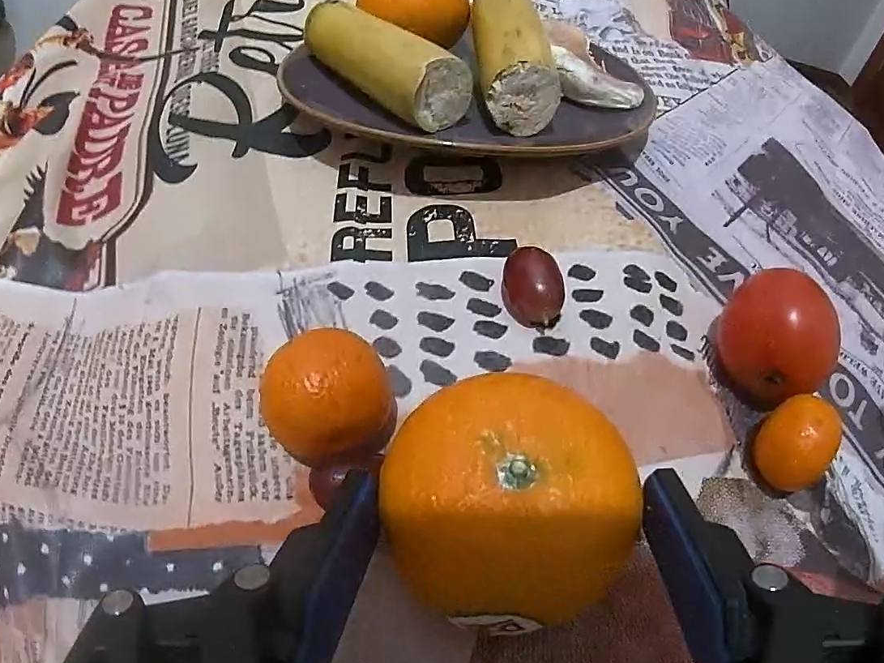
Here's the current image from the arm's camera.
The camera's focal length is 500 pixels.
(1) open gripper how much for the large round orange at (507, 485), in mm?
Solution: 57
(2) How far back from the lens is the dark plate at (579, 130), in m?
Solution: 0.218
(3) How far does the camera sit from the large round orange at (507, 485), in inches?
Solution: 3.8
